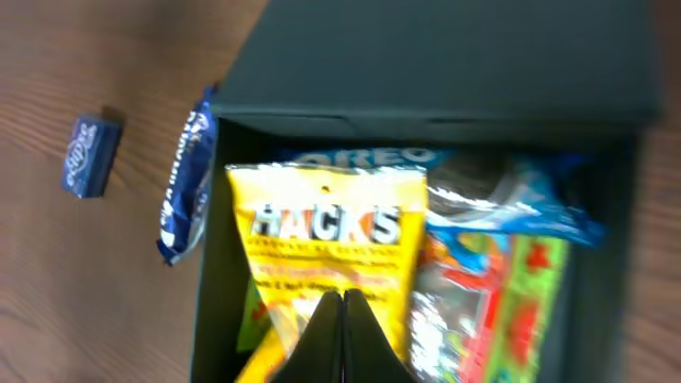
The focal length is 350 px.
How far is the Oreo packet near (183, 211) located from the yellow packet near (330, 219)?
14.2 cm
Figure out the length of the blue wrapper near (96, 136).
7.8 cm
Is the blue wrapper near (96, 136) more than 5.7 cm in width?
nope
